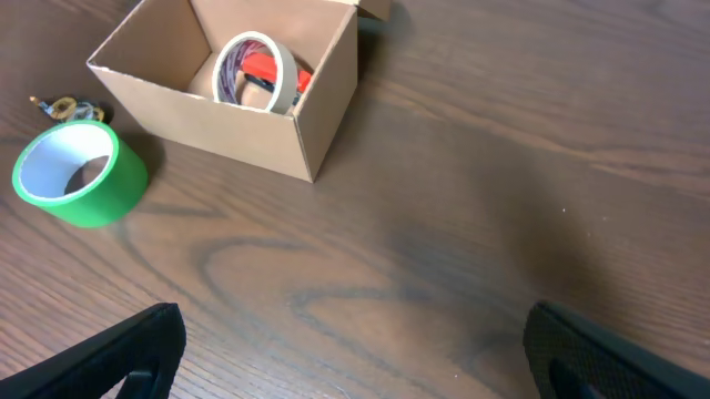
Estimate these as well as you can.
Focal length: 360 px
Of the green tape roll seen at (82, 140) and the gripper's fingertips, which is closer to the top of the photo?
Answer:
The green tape roll seen at (82, 140) is nearer the top of the photo than the gripper's fingertips.
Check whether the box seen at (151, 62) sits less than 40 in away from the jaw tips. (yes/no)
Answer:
yes
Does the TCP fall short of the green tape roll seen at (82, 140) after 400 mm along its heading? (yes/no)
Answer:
no
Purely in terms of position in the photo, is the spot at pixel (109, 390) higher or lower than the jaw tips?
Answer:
In the photo, the spot at pixel (109, 390) appears lower than the jaw tips.
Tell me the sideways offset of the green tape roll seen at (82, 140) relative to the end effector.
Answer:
10.3 in left, approximately.
